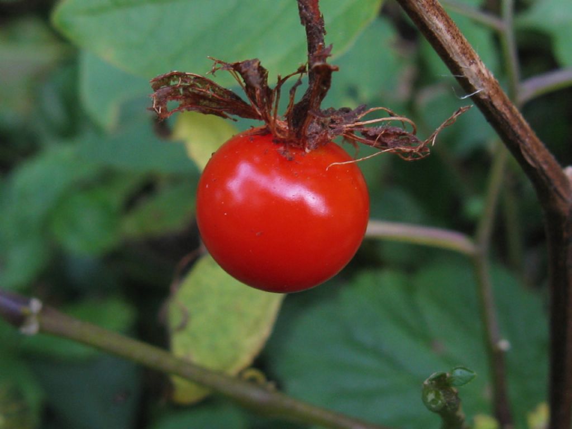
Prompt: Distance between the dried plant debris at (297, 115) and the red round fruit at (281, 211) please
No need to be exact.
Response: 9 millimeters

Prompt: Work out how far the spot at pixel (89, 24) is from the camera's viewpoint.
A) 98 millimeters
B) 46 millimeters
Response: A) 98 millimeters

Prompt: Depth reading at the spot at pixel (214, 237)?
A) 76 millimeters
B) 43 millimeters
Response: A) 76 millimeters

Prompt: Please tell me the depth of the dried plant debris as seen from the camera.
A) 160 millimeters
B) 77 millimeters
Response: B) 77 millimeters

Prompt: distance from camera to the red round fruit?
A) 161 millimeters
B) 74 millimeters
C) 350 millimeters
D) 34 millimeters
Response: B) 74 millimeters

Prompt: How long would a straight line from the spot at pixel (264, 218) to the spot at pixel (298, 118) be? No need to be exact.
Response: 9 millimeters

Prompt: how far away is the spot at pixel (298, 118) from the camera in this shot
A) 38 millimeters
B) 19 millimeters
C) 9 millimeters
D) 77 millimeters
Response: D) 77 millimeters

